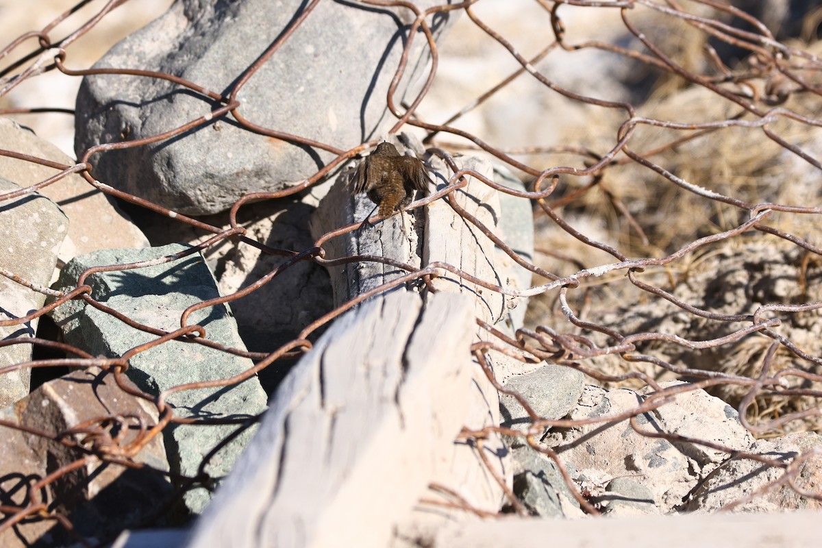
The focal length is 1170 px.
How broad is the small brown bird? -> I'd put it at 2.8 in.
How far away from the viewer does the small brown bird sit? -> It's 42.3 in away.
